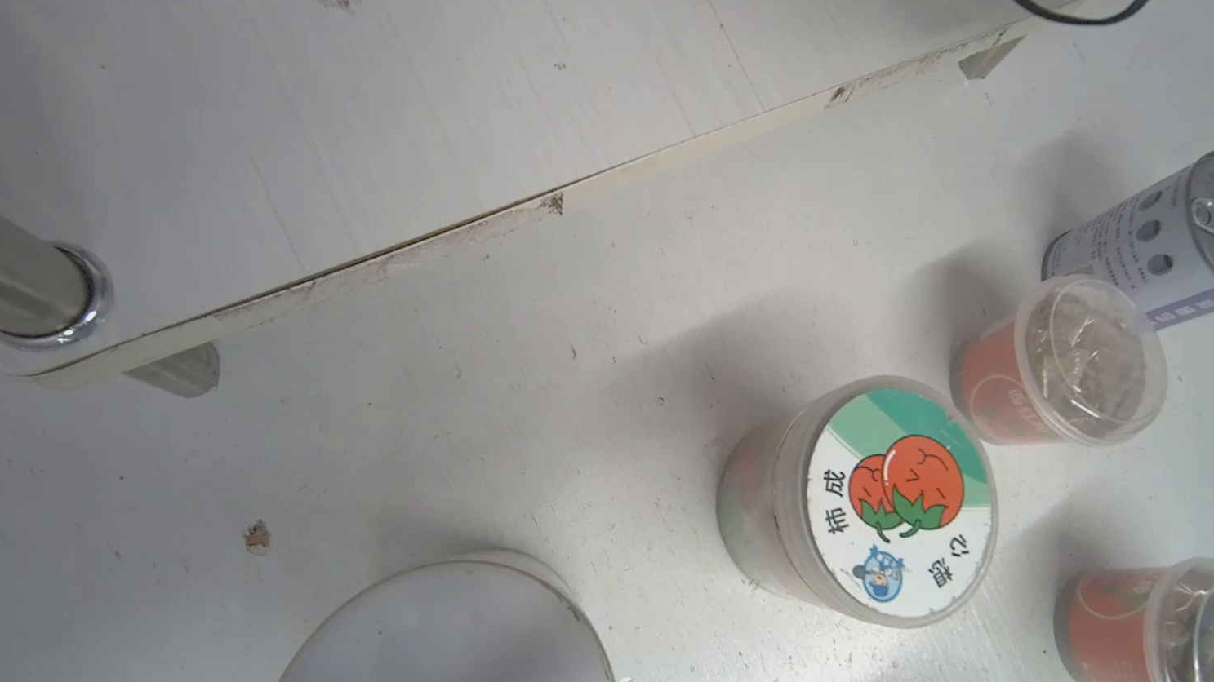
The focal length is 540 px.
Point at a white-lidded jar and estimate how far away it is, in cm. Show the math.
Pixel: (854, 501)
Opposite edges: (826, 606), (902, 378)
Span in the image = √((902 - 826)² + (606 - 378)²) = 240 px
Actual span ≈ 8.2 cm
Distance from the camera = focal length · actual span / span in the image = 540 · 8.2 / 240 = 18.4 cm
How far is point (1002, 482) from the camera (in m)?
0.311
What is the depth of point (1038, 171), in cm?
36.1
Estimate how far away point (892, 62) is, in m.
0.258
